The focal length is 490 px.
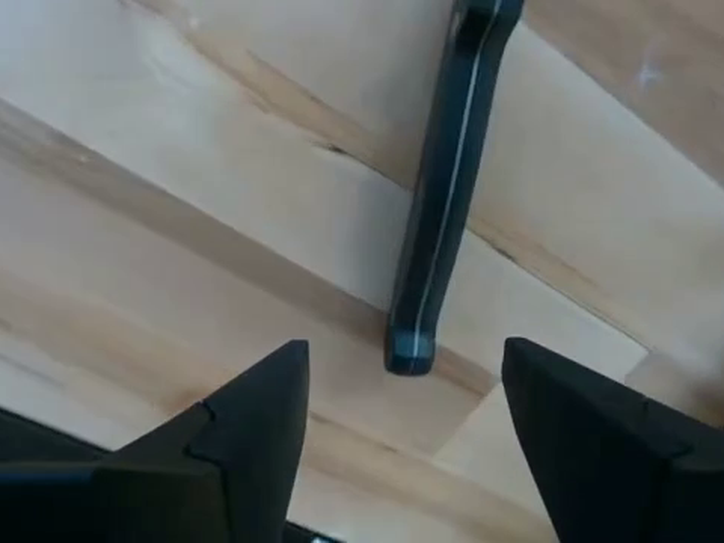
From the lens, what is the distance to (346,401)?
0.558 feet

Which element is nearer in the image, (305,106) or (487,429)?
(305,106)

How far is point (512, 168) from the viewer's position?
5.54 inches

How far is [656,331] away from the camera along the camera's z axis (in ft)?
0.543

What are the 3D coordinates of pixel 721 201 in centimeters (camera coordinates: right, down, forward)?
(11.0, -2.2, 14.7)

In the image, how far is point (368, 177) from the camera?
140 mm

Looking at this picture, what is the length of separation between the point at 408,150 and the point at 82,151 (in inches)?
3.50

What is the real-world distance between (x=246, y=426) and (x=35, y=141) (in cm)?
11.1

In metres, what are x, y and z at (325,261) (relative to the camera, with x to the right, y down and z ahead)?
(-0.011, -0.003, 0.150)

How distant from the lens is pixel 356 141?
13.6 centimetres

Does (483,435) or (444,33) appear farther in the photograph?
(483,435)

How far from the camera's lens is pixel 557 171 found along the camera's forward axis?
0.141 meters

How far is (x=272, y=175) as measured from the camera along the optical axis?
0.139 meters

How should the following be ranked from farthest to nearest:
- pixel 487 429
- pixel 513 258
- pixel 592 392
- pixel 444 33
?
pixel 487 429, pixel 513 258, pixel 444 33, pixel 592 392

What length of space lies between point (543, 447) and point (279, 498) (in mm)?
47

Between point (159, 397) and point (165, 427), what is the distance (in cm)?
11.0

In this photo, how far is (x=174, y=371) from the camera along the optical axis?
0.531 ft

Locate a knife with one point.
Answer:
(442, 196)
